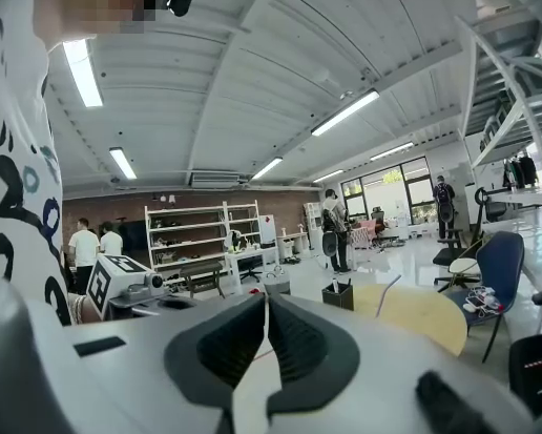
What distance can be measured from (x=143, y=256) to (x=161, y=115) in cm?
353.7

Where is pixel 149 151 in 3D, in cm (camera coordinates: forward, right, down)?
(264.3, -249.8, -135.0)

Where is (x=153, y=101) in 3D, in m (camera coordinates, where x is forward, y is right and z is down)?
(1.542, -1.566, -1.561)

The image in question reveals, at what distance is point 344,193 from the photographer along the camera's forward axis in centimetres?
551.3

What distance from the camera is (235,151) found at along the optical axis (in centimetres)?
351.1

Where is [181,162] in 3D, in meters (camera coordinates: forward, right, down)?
(3.425, -2.182, -1.335)

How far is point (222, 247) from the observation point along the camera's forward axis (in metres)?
4.509

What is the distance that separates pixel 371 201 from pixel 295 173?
117.99 inches

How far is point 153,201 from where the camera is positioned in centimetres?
357.8

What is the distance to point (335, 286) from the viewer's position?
1.971 ft

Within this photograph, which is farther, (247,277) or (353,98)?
(247,277)

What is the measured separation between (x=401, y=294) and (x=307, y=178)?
524.5cm

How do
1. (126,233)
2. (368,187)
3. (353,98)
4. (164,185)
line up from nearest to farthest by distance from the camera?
1. (353,98)
2. (126,233)
3. (164,185)
4. (368,187)

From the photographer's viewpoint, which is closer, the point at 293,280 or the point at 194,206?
the point at 293,280

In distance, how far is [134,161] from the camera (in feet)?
9.125

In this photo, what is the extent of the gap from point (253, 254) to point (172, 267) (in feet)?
9.120

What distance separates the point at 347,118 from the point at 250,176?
317.9 centimetres

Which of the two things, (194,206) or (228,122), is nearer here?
(228,122)

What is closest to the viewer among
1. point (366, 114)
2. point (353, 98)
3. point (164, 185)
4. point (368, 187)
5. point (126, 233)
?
point (353, 98)

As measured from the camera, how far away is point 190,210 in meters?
3.982

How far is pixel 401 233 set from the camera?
4.578 meters

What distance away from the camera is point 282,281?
91.23 inches

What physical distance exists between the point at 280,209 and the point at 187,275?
163.94 inches
